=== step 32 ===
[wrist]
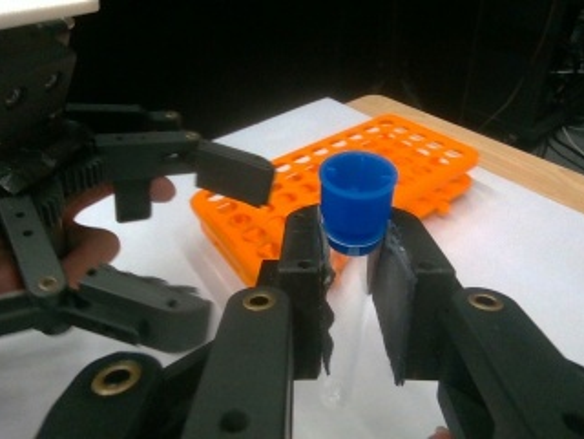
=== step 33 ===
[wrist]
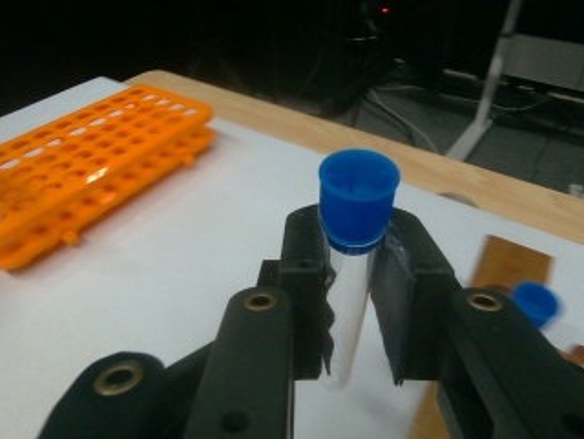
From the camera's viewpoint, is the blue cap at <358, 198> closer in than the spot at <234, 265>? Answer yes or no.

yes

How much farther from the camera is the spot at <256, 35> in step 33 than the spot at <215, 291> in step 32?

117.4 cm

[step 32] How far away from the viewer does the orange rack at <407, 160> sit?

36.1 cm

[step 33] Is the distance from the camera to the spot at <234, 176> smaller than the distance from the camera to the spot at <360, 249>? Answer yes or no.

no

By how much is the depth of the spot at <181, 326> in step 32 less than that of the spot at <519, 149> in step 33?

139.6 cm

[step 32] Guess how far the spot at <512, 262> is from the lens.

31.3 cm

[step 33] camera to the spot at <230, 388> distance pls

5.1 cm

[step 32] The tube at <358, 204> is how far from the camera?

7.2 cm

